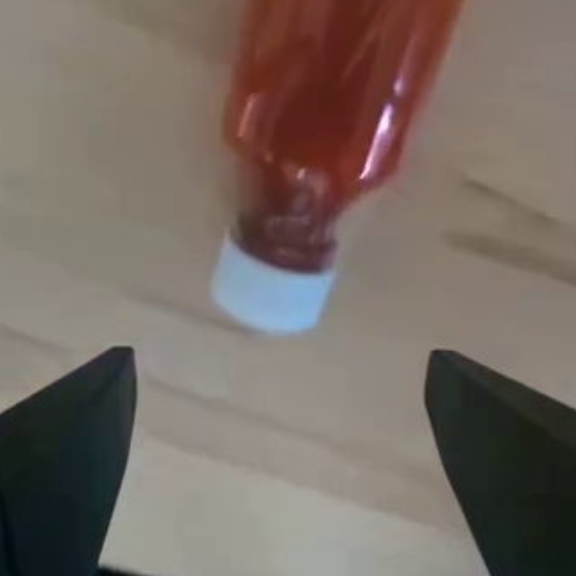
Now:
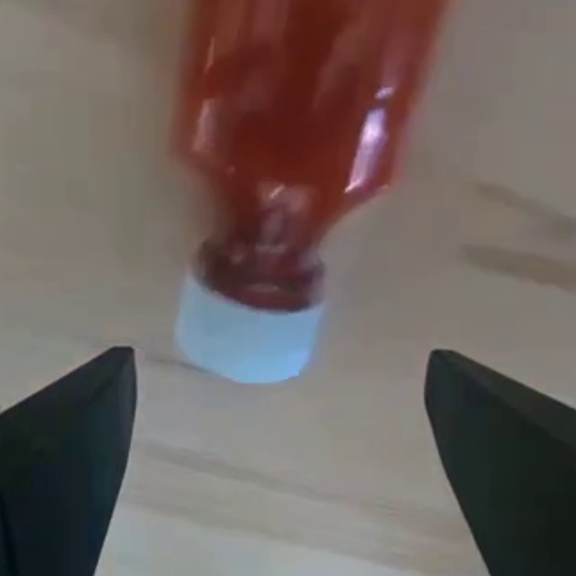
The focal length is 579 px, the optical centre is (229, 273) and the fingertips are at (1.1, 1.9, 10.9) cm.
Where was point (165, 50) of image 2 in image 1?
[223, 51]
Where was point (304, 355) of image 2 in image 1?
[317, 311]
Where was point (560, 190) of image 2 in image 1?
[536, 188]
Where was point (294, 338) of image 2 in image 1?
[309, 297]
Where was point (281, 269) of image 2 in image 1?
[303, 238]
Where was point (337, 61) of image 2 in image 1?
[361, 61]
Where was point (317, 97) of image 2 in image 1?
[343, 94]
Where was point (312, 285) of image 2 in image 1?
[327, 254]
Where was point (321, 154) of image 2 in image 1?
[342, 144]
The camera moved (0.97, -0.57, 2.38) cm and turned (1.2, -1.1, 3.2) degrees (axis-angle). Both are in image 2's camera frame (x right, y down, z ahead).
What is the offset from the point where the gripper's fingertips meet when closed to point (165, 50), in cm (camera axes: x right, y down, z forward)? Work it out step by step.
Match in image 1: (223, 51)
Lens distortion: small
Corrected for the turn = (223, 51) rotated by (-1.2, 1.1, -3.2) degrees = (222, 65)
Parallax in x = 222 - 165 = 57 px
Pixels from centre = 222 - 229 = -7 px
Depth = (focal length * move right - pixels from centre * move ahead) / parallax = (579 * 0.97 - (-7) * 2.38) / 57 = (561.63 - (-16.66)) / 57 = 578.29 / 57 = 10.1 cm
Right of the camera = (x - centre x) * depth / focal length = (165 - 229) * 10.1 / 579 = -1.1 cm
Down from the camera = (y - centre y) * depth / focal length = (50 - 273) * 10.1 / 579 = -3.9 cm
Offset = (right, down, depth) - fingertips = (-1.1, -3.9, 10.1) - (1.1, 1.9, 10.9) = (-2.2, -5.8, -0.8) cm
Between the fingers? no
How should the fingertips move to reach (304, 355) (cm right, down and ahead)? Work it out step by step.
Match in image 1: (317, 311)
Lens distortion: small
Corrected for the turn = (317, 311) rotated by (-1.2, 1.1, -3.2) degrees = (331, 318)
Parallax in y = 318 - 355 = -37 px
Pixels from centre = 318 - 273 = 45 px
Depth = (focal length * move down - pixels from centre * move ahead) / parallax = (579 * (-0.57) - 45 * 2.38) / (-37) = (-330.03 - 107.1) / (-37) = -437.13 / (-37) = 11.8 cm
Right of the camera = (x - centre x) * depth / focal length = (304 - 229) * 11.8 / 579 = 1.5 cm
Down from the camera = (y - centre y) * depth / focal length = (355 - 273) * 11.8 / 579 = 1.7 cm
Offset = (right, down, depth) - fingertips = (1.5, 1.7, 11.8) - (1.1, 1.9, 10.9) = (0.4, -0.2, 0.9) cm
Between the fingers? maybe
